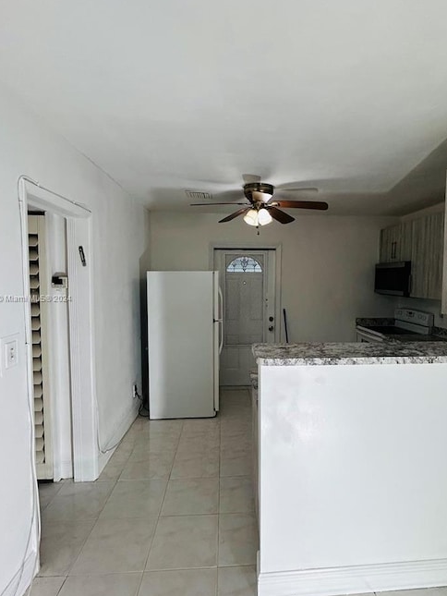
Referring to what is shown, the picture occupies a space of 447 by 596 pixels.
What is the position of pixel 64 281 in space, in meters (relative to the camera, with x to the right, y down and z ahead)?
(-1.12, -0.12, 2.57)

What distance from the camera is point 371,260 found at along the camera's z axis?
459 centimetres

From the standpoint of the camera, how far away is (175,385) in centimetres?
378

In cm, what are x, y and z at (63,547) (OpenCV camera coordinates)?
(-89, 139, 201)

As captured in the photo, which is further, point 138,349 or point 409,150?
point 138,349

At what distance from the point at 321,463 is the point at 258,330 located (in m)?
3.12

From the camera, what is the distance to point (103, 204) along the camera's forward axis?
112 inches

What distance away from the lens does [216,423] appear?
3.66 meters

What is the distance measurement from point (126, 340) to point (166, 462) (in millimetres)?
1239

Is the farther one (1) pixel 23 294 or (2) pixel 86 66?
(1) pixel 23 294

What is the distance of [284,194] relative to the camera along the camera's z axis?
3505 mm

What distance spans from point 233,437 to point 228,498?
0.93m

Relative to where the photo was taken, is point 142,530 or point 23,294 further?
point 142,530

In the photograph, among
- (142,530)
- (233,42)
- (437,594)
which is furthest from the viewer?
(142,530)

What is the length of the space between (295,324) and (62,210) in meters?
3.28

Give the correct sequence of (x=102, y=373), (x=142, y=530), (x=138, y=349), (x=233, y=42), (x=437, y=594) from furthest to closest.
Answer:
(x=138, y=349) → (x=102, y=373) → (x=142, y=530) → (x=437, y=594) → (x=233, y=42)

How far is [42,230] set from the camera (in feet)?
8.37

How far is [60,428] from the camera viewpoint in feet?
8.74

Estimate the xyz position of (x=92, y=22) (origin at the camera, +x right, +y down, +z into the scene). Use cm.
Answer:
(-42, -89, 116)

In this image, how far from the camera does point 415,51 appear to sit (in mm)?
1226

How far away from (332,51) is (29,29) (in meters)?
1.04

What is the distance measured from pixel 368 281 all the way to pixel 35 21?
4.37 metres

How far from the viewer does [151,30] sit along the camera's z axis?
46.8 inches
